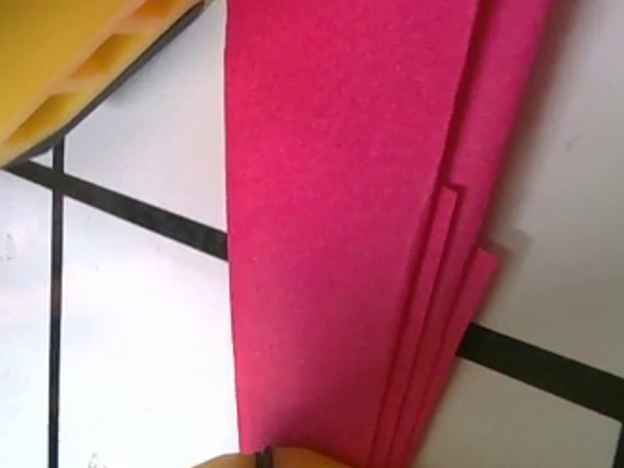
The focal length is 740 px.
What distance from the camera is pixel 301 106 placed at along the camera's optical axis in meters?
0.08

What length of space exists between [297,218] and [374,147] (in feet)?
0.04

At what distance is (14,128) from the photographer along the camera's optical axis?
81 mm

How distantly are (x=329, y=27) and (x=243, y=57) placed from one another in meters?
0.01

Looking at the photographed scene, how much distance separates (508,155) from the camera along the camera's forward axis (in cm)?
7.2

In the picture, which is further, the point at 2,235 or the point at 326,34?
the point at 2,235

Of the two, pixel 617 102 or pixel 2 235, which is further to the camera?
pixel 2 235

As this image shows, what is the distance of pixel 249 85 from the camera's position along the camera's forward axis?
8.5 cm

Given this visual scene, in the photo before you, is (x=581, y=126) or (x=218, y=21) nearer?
(x=581, y=126)

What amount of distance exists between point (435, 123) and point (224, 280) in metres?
0.04

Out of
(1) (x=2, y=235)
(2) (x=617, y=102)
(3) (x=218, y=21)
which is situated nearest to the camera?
(2) (x=617, y=102)

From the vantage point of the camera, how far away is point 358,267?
0.261 ft

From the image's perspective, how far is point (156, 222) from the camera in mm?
111

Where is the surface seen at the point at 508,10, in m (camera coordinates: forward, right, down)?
(0.066, 0.017, -0.019)

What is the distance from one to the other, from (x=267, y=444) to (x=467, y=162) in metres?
0.04

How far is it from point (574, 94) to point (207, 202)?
0.05 m

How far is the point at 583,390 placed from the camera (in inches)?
2.75

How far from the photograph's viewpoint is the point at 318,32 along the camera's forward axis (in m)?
0.08

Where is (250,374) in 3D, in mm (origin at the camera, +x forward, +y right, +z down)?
(94, -8, 18)

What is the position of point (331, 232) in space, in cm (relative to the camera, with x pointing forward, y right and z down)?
(8.1, 0.2, 0.0)

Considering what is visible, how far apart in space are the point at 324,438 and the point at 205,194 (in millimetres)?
36

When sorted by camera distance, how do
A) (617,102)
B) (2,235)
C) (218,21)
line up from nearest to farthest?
(617,102) < (218,21) < (2,235)

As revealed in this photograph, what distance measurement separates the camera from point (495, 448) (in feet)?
0.25
